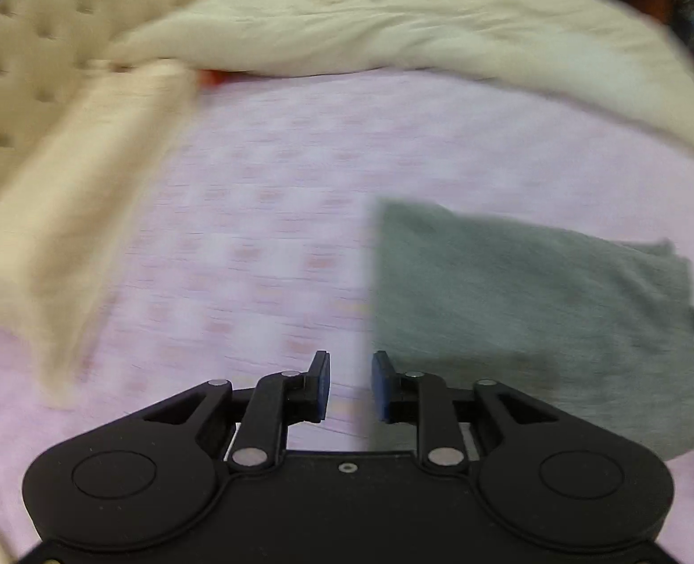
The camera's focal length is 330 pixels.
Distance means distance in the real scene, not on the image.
Prompt: Quick check: how far is the spot at (153, 59) from the spot at (335, 329)?
Response: ~27.0 in

Prompt: How distant is the spot at (134, 67) from the spot at (296, 118)?
Response: ~18.0 in

Prompt: Is there a cream duvet in view? True or false?
Response: true

Prompt: Report the depth value at the pink patterned bed sheet near (256, 213).
Response: ~13.5 in

